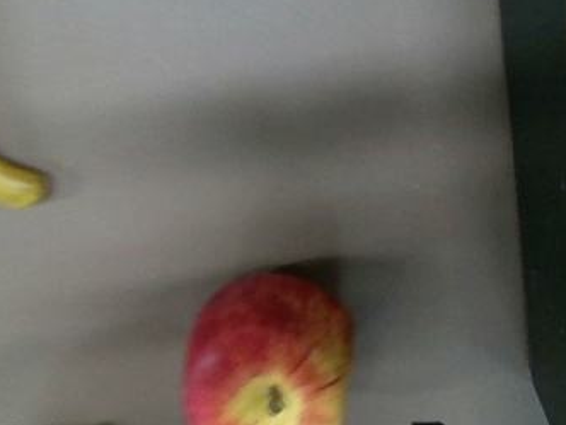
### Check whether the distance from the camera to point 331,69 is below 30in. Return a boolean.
true

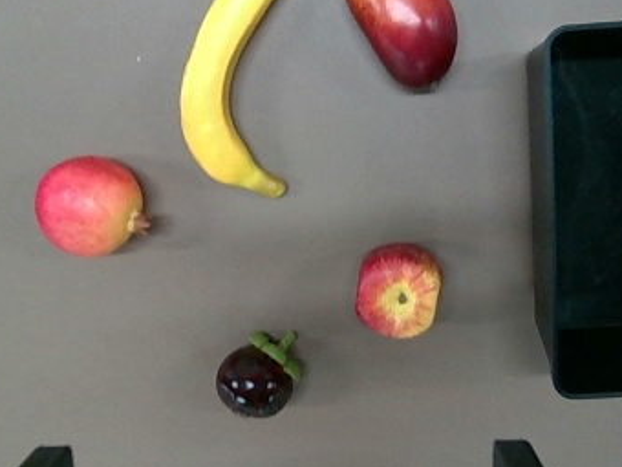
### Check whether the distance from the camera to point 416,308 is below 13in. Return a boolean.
false

